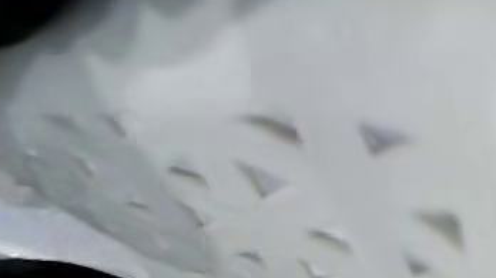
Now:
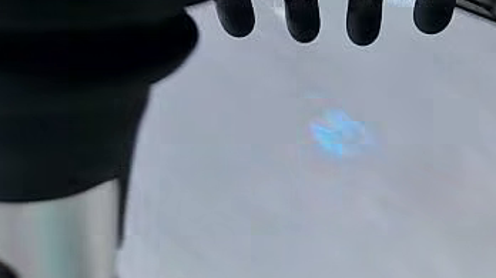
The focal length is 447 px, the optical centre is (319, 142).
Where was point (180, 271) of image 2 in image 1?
out of view
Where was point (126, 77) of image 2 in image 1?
on the gripper
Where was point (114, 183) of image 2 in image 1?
on the gripper
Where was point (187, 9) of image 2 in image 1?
on the gripper
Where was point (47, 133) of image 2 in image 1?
on the gripper
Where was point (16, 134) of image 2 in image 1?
on the gripper
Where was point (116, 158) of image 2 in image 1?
on the gripper
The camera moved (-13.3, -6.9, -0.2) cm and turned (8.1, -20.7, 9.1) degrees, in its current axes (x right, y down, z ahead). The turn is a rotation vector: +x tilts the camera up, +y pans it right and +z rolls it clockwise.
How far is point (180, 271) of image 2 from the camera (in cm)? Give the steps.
Same point in image 1: out of view, so can't triangulate
Depth ≈ 49.2 cm
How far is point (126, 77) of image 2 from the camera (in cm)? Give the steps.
Same point in image 1: it moves with the camera, so can't triangulate
Depth ≈ 6.0 cm
